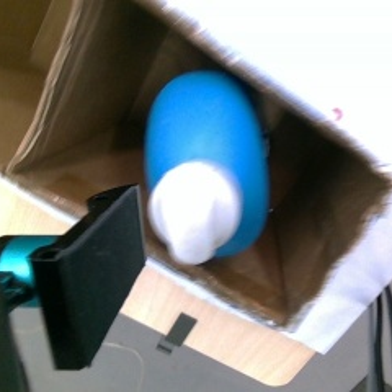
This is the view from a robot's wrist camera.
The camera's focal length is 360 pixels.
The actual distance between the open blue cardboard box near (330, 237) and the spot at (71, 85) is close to 5.8 inches.
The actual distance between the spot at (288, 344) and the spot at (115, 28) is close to 13.9 inches.
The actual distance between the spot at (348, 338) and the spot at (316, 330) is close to 34.9 inches.
